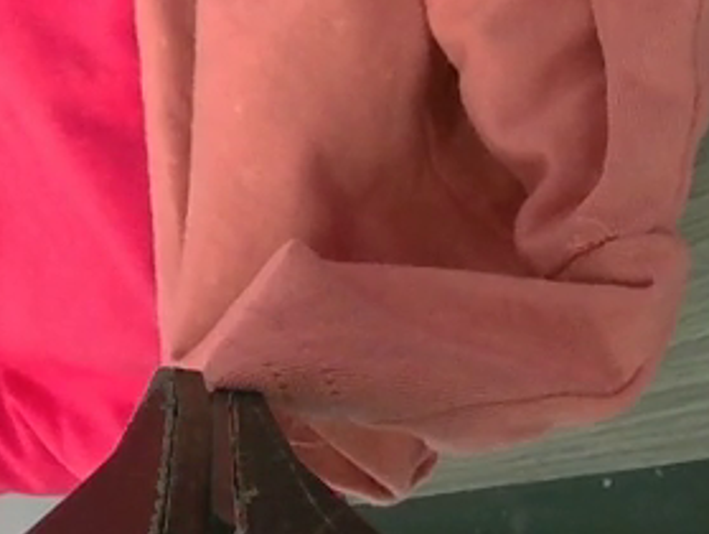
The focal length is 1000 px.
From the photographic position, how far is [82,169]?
0.735ft

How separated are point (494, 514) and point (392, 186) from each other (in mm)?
190

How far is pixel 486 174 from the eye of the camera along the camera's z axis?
17.5 centimetres

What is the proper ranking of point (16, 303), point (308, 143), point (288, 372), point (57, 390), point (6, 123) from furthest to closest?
point (57, 390) → point (16, 303) → point (6, 123) → point (308, 143) → point (288, 372)

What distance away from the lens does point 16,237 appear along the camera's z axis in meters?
0.256

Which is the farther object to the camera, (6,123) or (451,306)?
(6,123)

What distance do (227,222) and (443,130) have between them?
1.68 inches

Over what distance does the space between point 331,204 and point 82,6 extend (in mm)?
91

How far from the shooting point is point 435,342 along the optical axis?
0.477 feet

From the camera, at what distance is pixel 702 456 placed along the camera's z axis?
0.889 feet

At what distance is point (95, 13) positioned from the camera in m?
0.213

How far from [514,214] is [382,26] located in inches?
1.56

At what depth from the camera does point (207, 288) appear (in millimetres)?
152

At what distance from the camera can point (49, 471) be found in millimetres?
303

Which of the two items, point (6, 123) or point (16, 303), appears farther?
point (16, 303)

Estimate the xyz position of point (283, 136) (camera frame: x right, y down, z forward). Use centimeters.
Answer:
(-1.1, -2.1, 15.7)

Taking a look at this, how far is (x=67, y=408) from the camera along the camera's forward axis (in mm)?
288

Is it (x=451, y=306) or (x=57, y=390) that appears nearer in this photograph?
(x=451, y=306)

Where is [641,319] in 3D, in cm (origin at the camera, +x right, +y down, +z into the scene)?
(4.4, 0.8, 16.1)

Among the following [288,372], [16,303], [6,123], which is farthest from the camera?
[16,303]

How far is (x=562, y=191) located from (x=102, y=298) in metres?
0.122

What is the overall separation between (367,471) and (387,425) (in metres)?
0.011

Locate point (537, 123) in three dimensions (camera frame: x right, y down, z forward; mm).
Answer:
(30, -24, 169)
